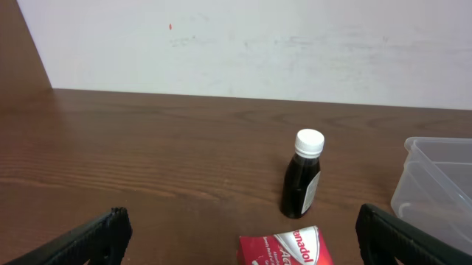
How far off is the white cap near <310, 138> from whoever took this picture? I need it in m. 0.256 m.
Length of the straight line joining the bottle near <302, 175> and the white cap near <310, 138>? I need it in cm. 4.4 cm.
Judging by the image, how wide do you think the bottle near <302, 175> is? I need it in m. 0.037 m.
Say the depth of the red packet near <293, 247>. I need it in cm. 22.9 cm.
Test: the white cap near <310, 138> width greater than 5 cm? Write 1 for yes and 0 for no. 0
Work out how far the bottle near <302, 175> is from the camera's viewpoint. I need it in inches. 10.6 in.
